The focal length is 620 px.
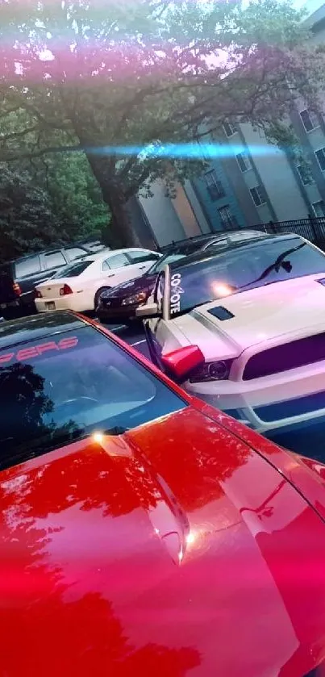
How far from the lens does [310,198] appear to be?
29172mm

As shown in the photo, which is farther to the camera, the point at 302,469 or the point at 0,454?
the point at 0,454

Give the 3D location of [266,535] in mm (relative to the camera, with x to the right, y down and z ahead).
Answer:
(309, 584, 1828)

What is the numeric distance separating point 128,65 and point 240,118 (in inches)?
207

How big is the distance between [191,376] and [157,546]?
247 cm

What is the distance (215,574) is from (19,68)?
62.9ft

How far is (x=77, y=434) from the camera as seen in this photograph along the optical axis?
9.28 ft

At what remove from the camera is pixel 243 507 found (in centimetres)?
197

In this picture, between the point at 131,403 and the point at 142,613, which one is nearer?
the point at 142,613

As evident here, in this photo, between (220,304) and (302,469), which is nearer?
(302,469)

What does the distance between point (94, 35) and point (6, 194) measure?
9087 mm

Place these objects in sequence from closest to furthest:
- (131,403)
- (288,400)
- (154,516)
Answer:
(154,516), (131,403), (288,400)

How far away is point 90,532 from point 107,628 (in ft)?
1.50

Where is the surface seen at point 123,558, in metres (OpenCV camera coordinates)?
(-0.12, 0.66, 1.84)

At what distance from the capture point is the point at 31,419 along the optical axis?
9.90ft

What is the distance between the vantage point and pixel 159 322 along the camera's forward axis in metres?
5.77

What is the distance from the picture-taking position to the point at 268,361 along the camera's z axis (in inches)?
162

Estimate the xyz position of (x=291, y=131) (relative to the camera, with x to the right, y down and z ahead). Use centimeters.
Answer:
(521, -837, 2488)

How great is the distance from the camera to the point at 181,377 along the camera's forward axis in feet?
11.7

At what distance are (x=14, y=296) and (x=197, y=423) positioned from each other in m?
13.1

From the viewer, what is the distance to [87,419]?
295cm

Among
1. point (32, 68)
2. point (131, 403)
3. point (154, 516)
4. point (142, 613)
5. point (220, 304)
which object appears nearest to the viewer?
point (142, 613)

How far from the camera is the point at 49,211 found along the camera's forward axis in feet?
86.6
